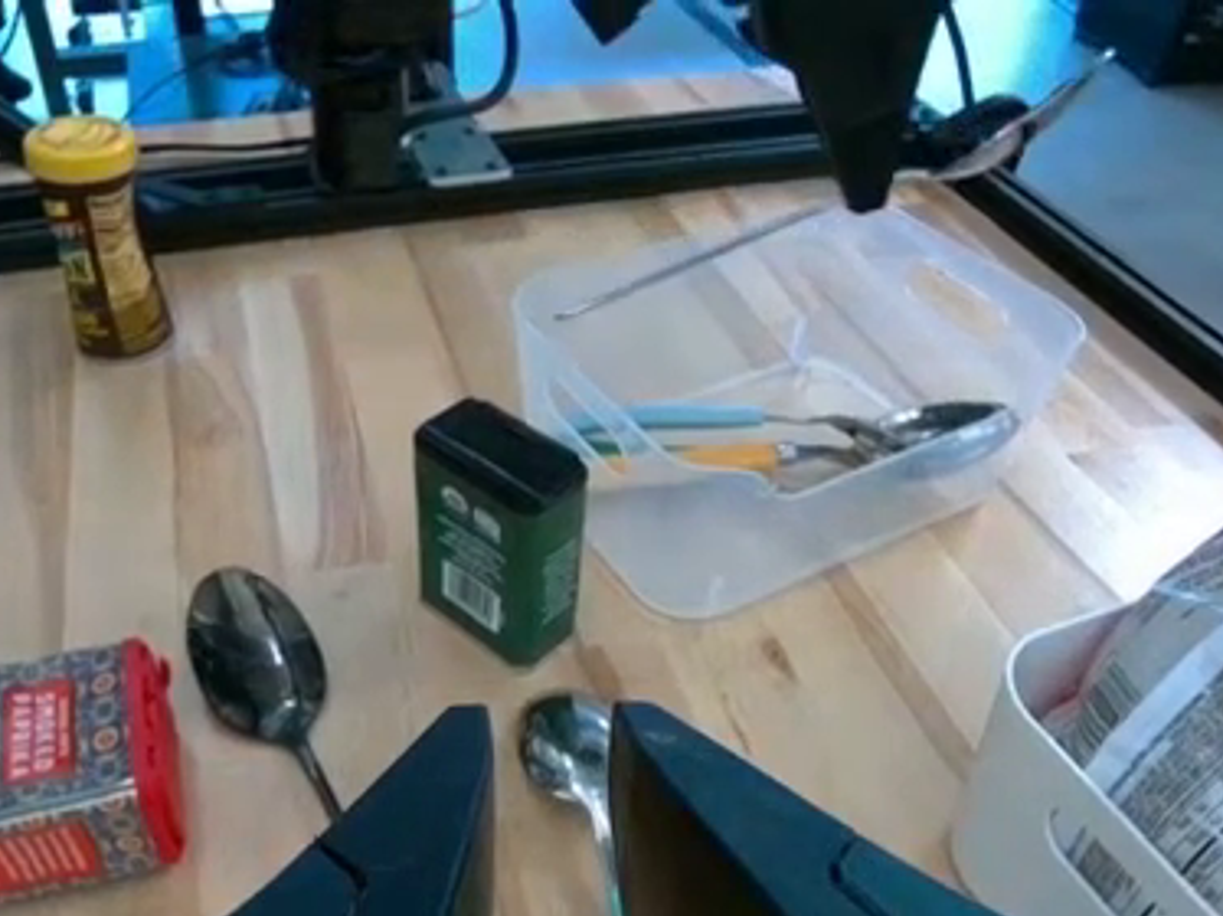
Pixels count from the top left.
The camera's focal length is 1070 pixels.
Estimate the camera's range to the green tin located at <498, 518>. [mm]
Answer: approximately 346 mm
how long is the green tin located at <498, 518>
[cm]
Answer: approximately 8.8 cm
